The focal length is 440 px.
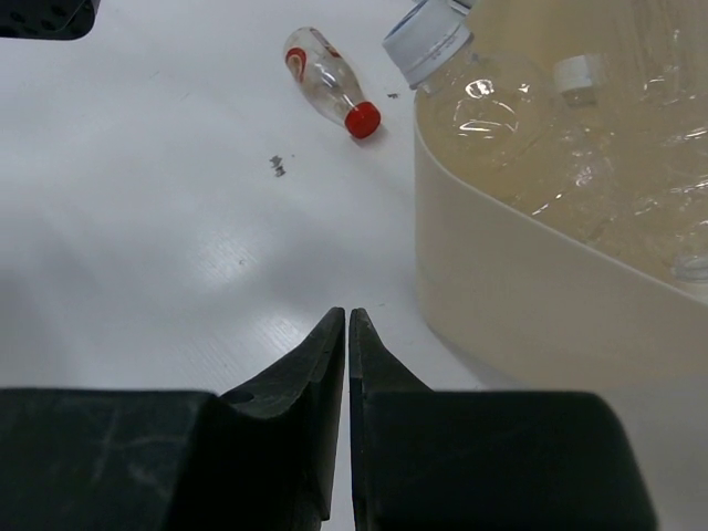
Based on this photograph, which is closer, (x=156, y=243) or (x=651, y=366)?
(x=651, y=366)

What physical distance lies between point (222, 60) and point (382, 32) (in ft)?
0.71

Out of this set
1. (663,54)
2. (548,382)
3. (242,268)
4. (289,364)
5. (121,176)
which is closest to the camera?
(289,364)

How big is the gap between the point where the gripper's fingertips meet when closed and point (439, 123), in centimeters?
9.8

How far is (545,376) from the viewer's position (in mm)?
314

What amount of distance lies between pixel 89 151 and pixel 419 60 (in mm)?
512

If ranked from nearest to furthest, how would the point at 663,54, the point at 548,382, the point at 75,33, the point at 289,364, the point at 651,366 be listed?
the point at 289,364, the point at 651,366, the point at 75,33, the point at 663,54, the point at 548,382

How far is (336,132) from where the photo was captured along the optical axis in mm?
519

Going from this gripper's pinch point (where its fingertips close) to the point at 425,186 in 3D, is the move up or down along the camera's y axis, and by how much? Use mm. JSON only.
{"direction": "up", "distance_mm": 56}

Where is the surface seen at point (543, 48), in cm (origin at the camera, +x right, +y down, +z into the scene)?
(11.1, -13.2, 26.5)

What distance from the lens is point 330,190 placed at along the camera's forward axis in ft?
1.60

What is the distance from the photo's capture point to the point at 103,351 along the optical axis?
0.43 metres

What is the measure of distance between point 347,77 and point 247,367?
13.33 inches

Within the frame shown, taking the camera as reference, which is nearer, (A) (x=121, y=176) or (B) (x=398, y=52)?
(B) (x=398, y=52)

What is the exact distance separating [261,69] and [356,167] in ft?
0.67

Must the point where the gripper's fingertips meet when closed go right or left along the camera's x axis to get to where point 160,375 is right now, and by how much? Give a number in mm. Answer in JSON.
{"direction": "left", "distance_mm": 190}

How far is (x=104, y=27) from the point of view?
619 mm

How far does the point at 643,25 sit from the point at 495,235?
183 millimetres

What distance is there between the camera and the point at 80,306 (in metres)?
0.45

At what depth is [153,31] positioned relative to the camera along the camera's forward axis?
1.998 feet

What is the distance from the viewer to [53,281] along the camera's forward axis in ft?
1.52

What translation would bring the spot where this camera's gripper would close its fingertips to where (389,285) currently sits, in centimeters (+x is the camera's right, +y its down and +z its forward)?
(3.2, 0.5, 28.9)

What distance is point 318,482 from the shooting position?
0.06m

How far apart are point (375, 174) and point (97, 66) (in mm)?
424

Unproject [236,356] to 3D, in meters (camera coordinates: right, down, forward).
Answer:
(-0.123, 0.091, 0.419)

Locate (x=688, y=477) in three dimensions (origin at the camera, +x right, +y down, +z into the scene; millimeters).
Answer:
(270, 178, 357)

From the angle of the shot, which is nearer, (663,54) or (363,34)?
(663,54)
